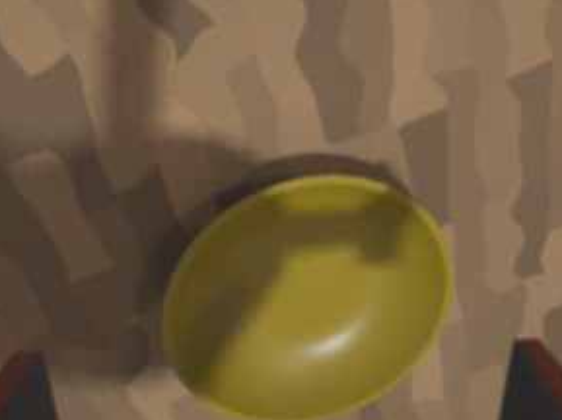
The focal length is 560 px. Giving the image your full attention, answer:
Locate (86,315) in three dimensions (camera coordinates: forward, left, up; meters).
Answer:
(0.215, 0.073, -0.040)

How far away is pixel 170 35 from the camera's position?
17.5 cm

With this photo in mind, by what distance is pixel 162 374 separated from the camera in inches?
9.23

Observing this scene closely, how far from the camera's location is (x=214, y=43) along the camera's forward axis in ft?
0.587

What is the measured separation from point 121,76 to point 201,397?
119 mm

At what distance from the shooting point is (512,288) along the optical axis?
0.254m

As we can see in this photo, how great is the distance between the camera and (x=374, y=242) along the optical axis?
0.220 meters

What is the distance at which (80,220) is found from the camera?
0.197m

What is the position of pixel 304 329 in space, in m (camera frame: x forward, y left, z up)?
(0.234, -0.010, -0.049)

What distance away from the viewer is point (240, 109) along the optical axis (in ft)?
0.625

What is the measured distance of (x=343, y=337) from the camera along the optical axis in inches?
9.35

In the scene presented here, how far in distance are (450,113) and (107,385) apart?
17.3cm

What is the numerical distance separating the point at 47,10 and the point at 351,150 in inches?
4.34
